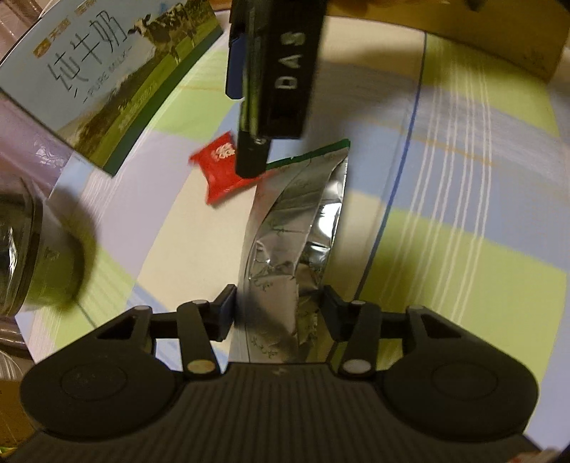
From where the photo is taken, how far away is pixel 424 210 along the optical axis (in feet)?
0.55

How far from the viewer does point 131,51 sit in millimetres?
206

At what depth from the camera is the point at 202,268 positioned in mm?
193

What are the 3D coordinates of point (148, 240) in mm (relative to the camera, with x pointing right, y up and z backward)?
(-119, -13, -215)

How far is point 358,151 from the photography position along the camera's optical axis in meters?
0.19

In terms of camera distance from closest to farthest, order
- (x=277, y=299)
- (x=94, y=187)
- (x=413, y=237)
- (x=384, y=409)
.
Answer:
(x=384, y=409) → (x=277, y=299) → (x=413, y=237) → (x=94, y=187)

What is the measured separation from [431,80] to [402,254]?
0.18m

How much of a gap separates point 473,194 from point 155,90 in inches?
13.46

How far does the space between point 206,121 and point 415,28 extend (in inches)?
11.53

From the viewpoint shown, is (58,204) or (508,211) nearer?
(508,211)

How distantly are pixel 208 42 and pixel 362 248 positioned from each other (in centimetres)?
32.8

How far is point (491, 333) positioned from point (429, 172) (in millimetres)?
126

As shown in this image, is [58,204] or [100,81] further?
[58,204]

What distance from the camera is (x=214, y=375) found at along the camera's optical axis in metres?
0.06

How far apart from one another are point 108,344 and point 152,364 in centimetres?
1.9

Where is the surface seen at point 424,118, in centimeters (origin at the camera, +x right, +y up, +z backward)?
(12.2, 9.4, -19.1)

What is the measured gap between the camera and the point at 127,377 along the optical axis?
0.166ft

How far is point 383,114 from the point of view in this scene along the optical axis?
7.95 inches

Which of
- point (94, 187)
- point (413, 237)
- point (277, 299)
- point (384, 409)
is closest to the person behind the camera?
point (384, 409)

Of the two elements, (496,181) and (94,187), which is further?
(94,187)

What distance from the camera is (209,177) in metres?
0.21

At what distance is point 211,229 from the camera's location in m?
0.20

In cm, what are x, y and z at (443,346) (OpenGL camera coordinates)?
(4.8, -3.6, -6.3)
